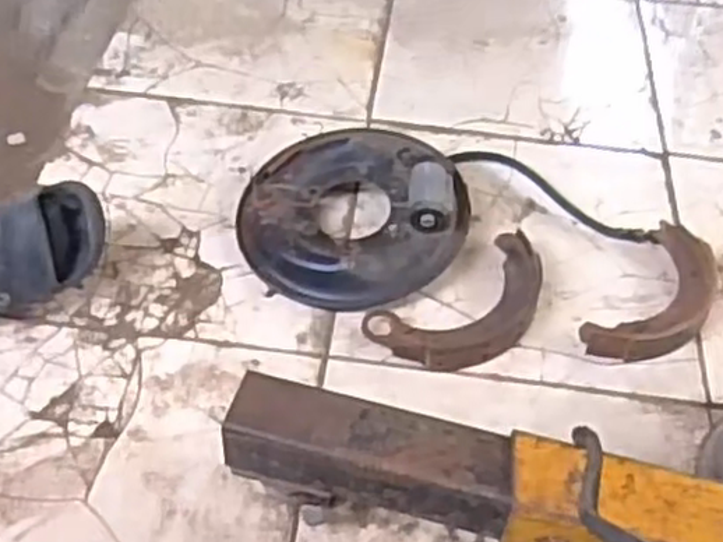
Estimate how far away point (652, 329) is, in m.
1.041
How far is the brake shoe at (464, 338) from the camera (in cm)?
104.8
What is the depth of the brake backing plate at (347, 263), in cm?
111.9
